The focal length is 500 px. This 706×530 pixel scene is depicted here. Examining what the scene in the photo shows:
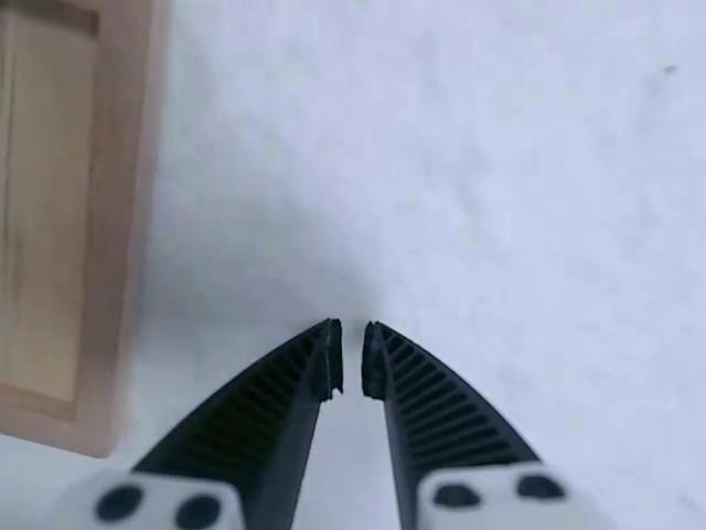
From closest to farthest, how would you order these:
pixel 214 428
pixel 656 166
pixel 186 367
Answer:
pixel 214 428
pixel 656 166
pixel 186 367

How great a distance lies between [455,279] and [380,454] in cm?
6.4

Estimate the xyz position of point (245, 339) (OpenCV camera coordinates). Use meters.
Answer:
(-0.033, 0.021, 0.140)

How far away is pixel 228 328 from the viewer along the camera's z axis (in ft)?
0.456

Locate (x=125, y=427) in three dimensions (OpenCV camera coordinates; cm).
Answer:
(-7.4, 5.0, 15.5)

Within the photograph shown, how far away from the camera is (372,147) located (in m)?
0.115

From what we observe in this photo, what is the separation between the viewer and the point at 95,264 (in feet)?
0.420

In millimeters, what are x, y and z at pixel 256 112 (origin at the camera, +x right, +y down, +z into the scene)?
(-25, -35, 115)

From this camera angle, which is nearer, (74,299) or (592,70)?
(592,70)

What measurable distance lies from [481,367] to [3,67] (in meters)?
0.137

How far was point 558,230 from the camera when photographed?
122 mm

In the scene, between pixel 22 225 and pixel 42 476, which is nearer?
pixel 22 225

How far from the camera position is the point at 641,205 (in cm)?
12.1

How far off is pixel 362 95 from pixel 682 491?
0.522 feet

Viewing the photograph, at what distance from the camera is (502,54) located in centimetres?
10.7

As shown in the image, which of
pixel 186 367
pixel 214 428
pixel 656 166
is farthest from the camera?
pixel 186 367

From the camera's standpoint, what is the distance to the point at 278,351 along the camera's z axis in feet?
0.370

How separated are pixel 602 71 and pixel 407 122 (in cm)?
4.3

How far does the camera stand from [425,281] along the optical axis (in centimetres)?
12.7

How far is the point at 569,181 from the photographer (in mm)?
118

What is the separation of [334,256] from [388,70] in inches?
1.82

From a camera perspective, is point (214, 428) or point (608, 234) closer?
point (214, 428)

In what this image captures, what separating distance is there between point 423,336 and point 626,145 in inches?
2.66
